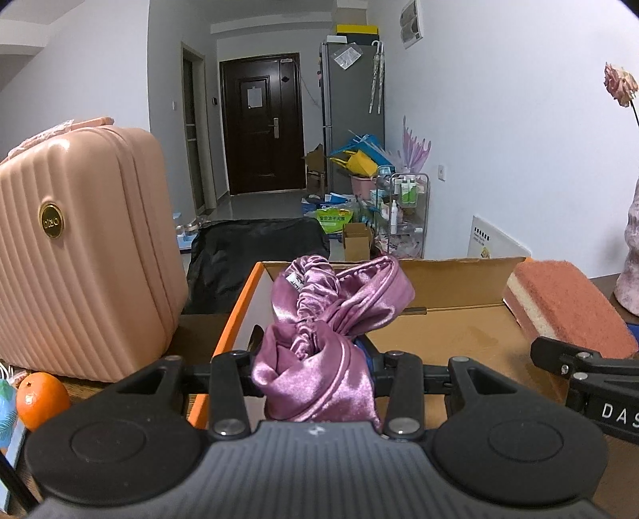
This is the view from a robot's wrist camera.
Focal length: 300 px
(1) How far back is the surface at (465, 201) relative to the surface at (496, 292), as seen by the camera?
Solution: Around 1.0 metres.
(2) What's the straight distance from the surface at (496, 292) over to the surface at (147, 264)?
Solution: Around 0.4 metres.
(3) Depth to the surface at (516, 130), please.
Solution: Around 0.8 metres.
(4) What distance separates the surface at (465, 201) from the surface at (296, 105)?
Solution: Around 3.5 metres.
(5) is the surface at (383, 53) further away than 1.5 metres from cam
Solution: Yep.
